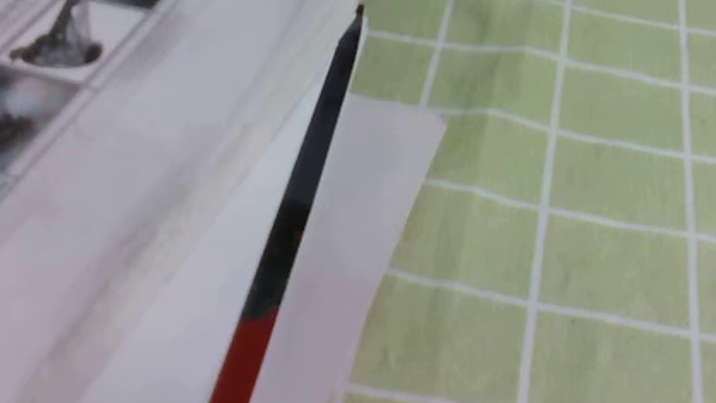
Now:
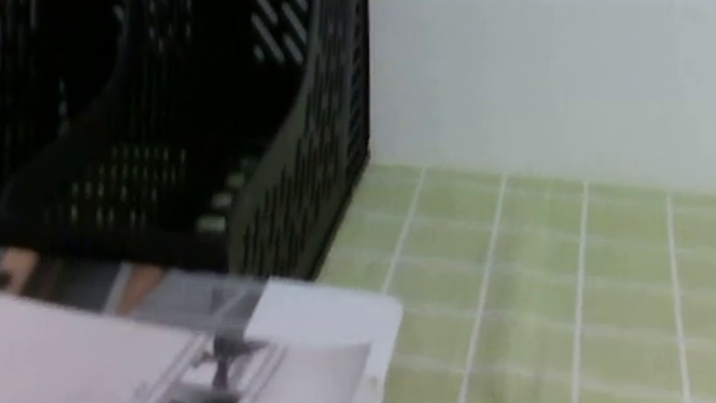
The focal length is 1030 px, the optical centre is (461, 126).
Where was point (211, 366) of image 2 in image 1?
out of view
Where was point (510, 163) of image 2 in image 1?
out of view
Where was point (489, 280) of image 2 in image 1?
out of view
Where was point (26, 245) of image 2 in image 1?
out of view
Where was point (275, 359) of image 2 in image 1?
out of view
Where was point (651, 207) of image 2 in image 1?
out of view
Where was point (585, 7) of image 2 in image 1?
out of view
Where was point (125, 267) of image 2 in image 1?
out of view
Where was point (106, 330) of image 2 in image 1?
out of view
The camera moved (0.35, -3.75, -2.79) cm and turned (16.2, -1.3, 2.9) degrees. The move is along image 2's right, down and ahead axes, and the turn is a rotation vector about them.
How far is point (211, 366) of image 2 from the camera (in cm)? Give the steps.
Same point in image 1: out of view, so can't triangulate
Depth ≈ 25.3 cm
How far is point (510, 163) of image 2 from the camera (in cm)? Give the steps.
Same point in image 1: out of view, so can't triangulate
Depth ≈ 55.9 cm
